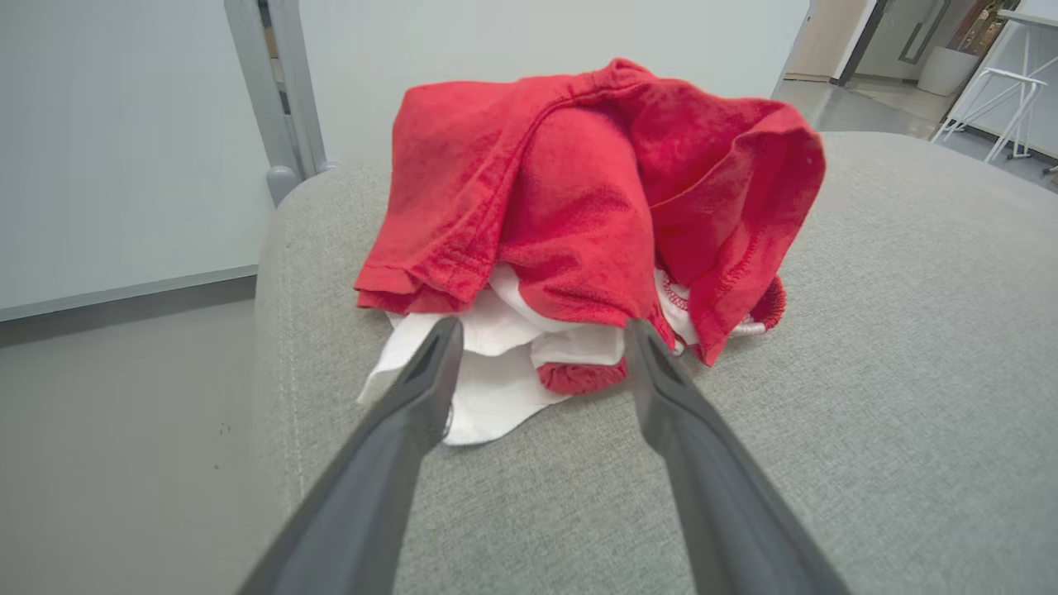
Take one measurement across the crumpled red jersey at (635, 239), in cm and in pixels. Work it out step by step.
Actual size: about 21.4 cm
Edge pixels: (358, 277), (806, 217)
Size in the image = sqrt((806 - 358)^2 + (277 - 217)^2) = 452 px
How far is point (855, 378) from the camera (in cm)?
20.9
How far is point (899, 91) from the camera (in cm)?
359.3
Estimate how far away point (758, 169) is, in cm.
16.2
